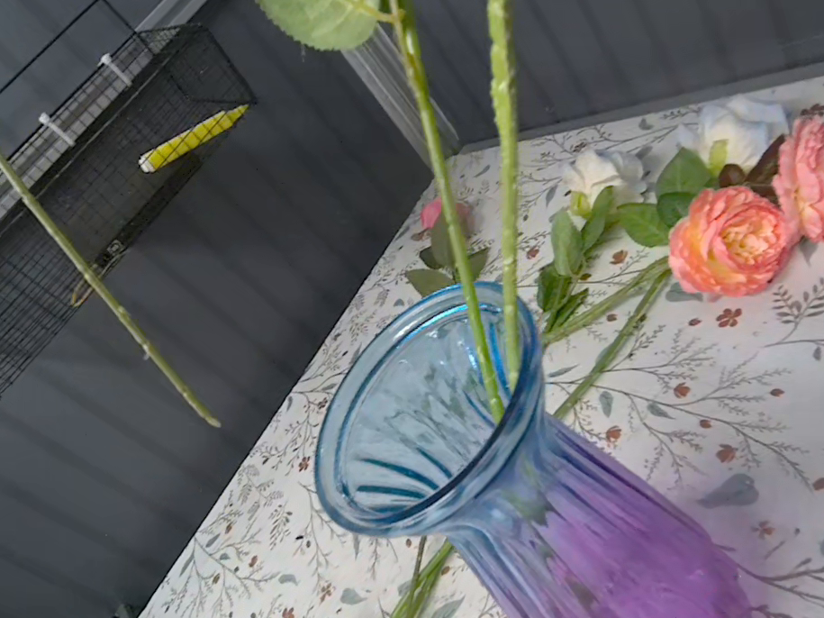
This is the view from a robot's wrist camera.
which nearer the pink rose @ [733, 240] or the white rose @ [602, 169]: The pink rose
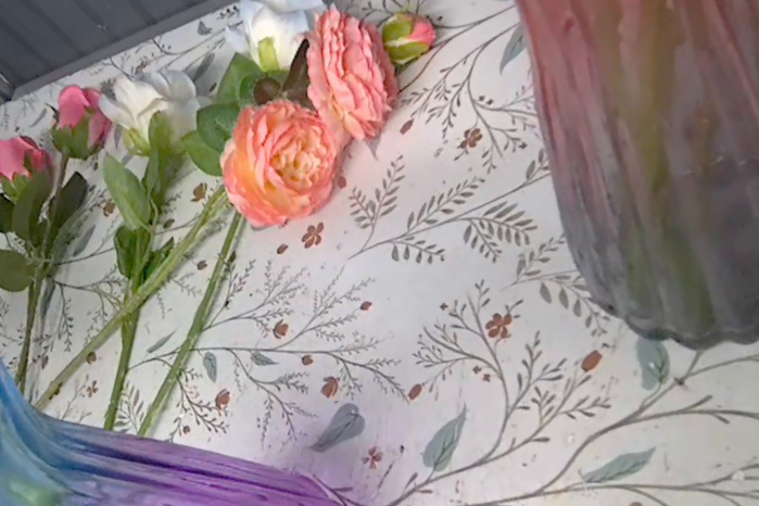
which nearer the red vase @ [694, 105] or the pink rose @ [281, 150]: The red vase
